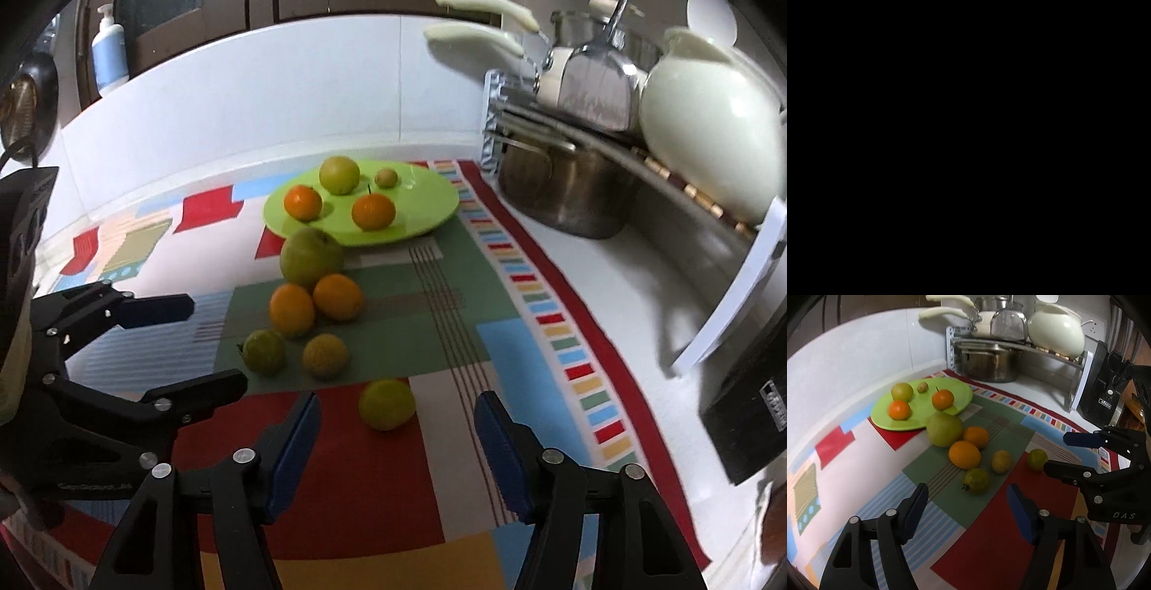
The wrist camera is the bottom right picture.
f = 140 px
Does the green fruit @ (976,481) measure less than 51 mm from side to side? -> yep
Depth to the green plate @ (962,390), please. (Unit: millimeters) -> ~289 mm
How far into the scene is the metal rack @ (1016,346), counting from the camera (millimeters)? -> ~250 mm
